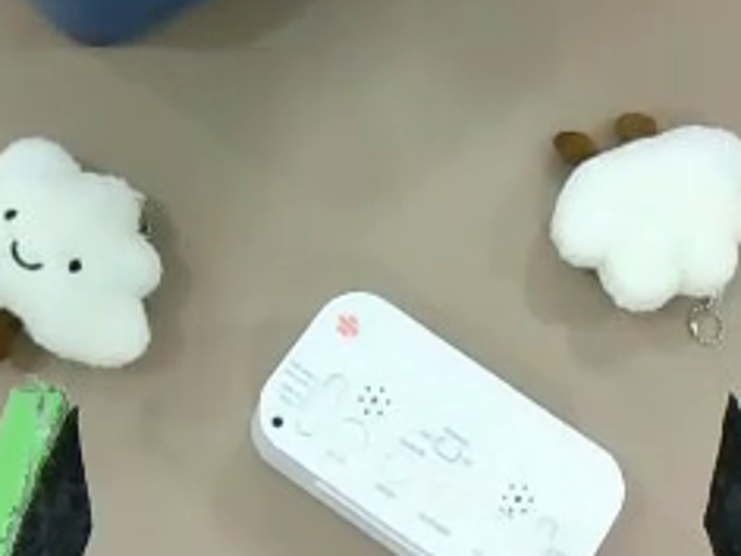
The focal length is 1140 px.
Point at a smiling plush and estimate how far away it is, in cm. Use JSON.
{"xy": [42, 256], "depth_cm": 42.0}
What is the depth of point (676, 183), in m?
0.47
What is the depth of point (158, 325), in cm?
45.4
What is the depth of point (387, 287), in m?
0.47
